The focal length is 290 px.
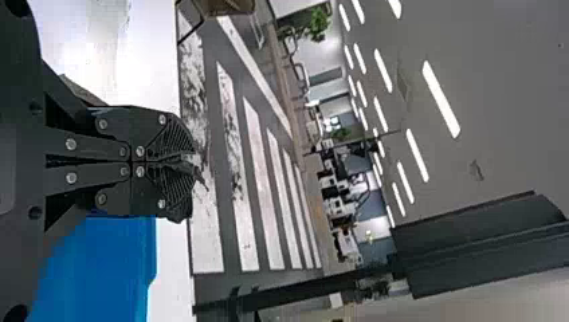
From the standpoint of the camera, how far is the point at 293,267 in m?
4.038

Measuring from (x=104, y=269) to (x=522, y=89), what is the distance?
3331 millimetres

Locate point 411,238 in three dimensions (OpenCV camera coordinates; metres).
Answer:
(0.595, 0.383, 1.413)

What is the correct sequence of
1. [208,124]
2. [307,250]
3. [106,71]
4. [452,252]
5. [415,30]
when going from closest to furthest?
[106,71] < [452,252] < [208,124] < [415,30] < [307,250]

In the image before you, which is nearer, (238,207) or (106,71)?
(106,71)

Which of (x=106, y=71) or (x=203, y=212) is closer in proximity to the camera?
(x=106, y=71)

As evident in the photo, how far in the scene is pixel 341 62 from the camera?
27.549 feet

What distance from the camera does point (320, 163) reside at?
7.532m

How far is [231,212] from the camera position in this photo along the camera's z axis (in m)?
2.547

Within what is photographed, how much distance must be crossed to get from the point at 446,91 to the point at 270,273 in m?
3.460

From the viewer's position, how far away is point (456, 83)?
12.379 ft

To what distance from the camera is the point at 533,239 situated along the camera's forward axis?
3.983 feet

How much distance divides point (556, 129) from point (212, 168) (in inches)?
110.59

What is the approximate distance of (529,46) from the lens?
7.784 ft

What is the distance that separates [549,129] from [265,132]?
3.345m

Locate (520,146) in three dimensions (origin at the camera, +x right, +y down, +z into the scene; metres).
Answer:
(2.275, -0.126, 2.844)

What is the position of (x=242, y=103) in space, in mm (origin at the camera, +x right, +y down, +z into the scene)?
(-606, -722, 3780)

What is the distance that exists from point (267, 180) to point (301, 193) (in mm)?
2362

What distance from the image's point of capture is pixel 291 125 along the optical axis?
7.308 metres

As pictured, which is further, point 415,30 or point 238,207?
point 415,30

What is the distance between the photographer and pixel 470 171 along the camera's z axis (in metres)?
4.058

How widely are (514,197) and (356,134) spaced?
7.508 meters

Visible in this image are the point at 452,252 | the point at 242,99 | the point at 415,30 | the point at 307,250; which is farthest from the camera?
the point at 307,250
